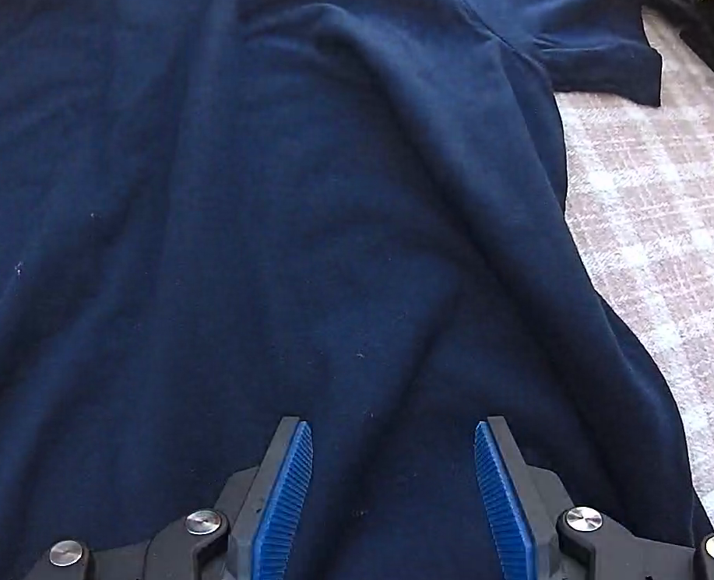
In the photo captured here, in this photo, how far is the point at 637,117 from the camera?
0.229 metres

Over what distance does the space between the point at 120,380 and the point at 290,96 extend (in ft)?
0.478

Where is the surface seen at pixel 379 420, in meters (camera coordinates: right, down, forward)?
(0.008, 0.046, 0.166)

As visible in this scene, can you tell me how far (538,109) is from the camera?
216mm

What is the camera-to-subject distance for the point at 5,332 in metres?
0.170

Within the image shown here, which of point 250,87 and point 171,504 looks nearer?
point 171,504

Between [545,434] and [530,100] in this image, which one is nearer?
[545,434]

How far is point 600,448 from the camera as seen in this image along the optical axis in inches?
6.08

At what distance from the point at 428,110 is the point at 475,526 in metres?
0.169

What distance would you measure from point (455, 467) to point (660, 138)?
0.216 meters

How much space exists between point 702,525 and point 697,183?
0.184m

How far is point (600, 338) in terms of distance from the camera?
15.7 cm

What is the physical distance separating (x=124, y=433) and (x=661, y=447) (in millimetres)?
202

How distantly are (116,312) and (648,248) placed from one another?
0.238 m

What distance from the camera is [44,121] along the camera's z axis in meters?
0.208

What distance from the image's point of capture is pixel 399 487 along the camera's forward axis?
15.9cm

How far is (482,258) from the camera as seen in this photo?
18.4cm

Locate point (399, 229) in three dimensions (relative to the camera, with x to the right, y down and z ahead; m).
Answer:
(0.017, -0.024, 0.190)

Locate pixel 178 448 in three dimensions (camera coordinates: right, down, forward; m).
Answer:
(-0.066, 0.057, 0.161)

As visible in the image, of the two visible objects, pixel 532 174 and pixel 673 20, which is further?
pixel 673 20

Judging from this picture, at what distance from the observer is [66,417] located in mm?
161
